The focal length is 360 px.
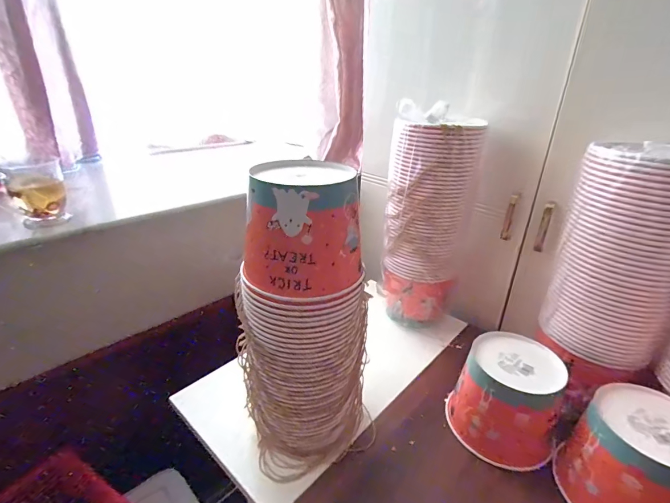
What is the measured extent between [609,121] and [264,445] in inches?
35.81

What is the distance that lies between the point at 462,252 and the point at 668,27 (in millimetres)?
556

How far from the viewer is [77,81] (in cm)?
140.2

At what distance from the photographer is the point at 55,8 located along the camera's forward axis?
4.227ft

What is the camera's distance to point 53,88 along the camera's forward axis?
48.85 inches

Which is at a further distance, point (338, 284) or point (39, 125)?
point (39, 125)

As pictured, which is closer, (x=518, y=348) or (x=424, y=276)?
(x=518, y=348)

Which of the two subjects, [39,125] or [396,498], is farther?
[39,125]

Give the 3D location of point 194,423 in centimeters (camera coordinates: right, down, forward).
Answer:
(-24.7, 30.2, 63.3)

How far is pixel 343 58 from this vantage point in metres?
1.175

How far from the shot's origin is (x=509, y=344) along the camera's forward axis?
593 millimetres

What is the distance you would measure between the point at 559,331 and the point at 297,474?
1.514ft

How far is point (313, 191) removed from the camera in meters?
0.389

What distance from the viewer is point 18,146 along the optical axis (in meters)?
1.848

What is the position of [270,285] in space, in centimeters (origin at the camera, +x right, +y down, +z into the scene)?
(-7.7, 4.1, 43.0)

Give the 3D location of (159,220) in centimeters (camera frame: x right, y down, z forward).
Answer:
(-36.2, -6.3, 74.2)

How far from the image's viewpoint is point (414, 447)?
0.555m

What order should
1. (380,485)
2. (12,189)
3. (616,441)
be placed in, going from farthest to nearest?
(12,189) > (380,485) > (616,441)

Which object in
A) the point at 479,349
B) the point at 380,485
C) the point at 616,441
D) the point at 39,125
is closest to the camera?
the point at 616,441

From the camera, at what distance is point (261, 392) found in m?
0.512

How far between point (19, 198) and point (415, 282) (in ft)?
2.726

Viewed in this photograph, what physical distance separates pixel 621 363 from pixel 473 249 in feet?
1.223

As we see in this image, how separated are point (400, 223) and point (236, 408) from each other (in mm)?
480
